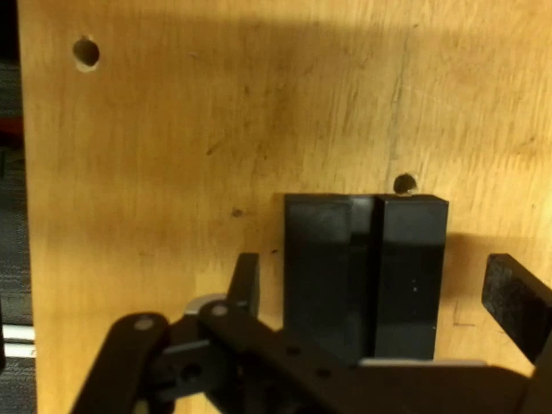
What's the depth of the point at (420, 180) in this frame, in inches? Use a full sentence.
The camera is separated from the point at (420, 180) by 6.8 inches.

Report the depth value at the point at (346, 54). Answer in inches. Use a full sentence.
Along the camera's viewing axis, the point at (346, 54) is 6.4 inches out.

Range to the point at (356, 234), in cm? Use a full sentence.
The distance between the lens and the point at (356, 234) is 17.0 centimetres.

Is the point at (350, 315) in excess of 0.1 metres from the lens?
yep

